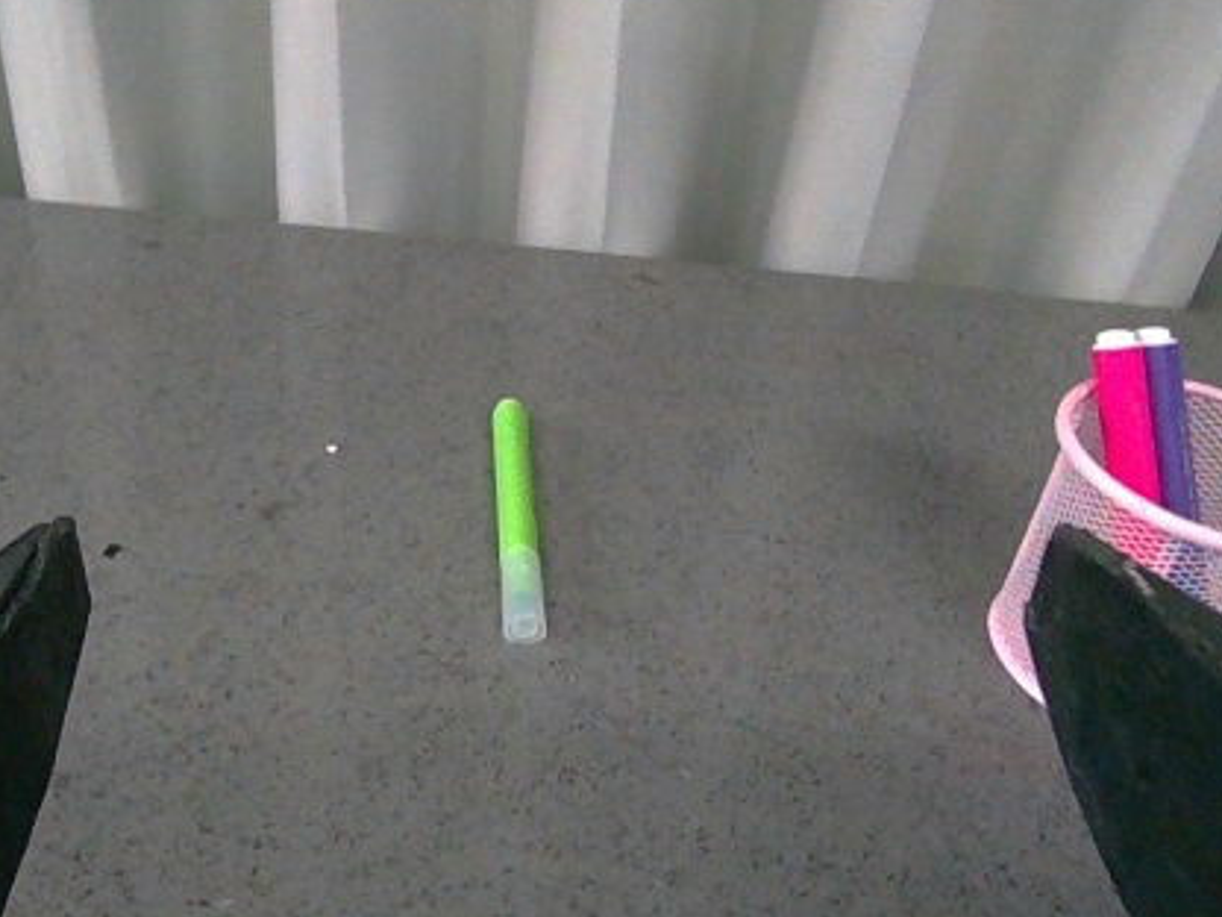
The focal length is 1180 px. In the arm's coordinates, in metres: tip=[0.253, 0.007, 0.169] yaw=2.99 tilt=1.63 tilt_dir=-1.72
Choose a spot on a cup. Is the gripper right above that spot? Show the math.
Cup: at (1191, 556)
Where the gripper would land: below the image
Gap right in the image ≈ 0.227 m
Gap up in the image ≈ 0.207 m
Image right, in the arm's axes = (cos(yaw), sin(yaw)) = (cos(2.99), sin(2.99)) = (-0.989, 0.151)
Image up, in the arm's axes = (-sin(yaw), cos(yaw)) = (-0.151, -0.989)
Move = gap right × image right + gap up × image up = 0.227 × (-0.989, 0.151) + 0.207 × (-0.151, -0.989) = (-0.256, -0.170) m
Target = tip + move = (0.253, 0.007) + (-0.256, -0.170) = (-0.003, -0.163) m
Distance to move = √((-0.256)² + (-0.170)²) = 0.307 m
Lined up (within 0.02 m)? 0.307 ≥ 0.02, so no
